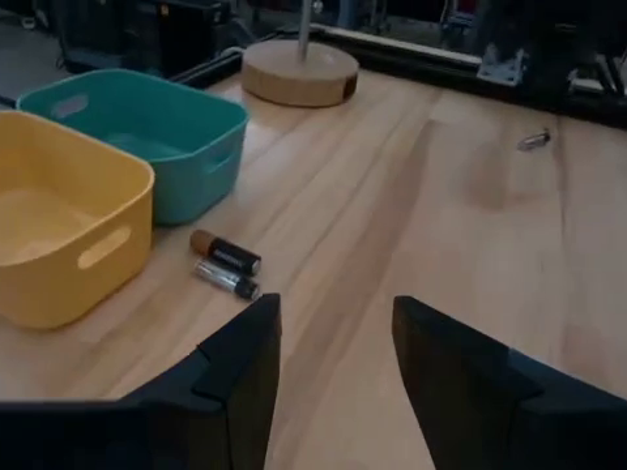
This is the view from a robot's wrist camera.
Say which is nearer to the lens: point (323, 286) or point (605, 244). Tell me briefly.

Checking point (323, 286) against point (605, 244), the one with less depth is point (323, 286).

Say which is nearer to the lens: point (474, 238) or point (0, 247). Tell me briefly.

Checking point (474, 238) against point (0, 247), the one with less depth is point (0, 247).

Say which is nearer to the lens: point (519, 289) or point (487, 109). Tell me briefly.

Checking point (519, 289) against point (487, 109), the one with less depth is point (519, 289).

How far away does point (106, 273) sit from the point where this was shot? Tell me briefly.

Point (106, 273) appears at a camera distance of 228 mm.

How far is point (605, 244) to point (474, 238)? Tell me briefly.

Point (605, 244) and point (474, 238) sit about 106 mm from each other.

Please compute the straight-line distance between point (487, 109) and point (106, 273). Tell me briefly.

The real-world distance between point (487, 109) and point (106, 273) is approximately 482 mm.

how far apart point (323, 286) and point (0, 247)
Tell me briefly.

Point (0, 247) lies at a distance from point (323, 286) of about 208 mm.

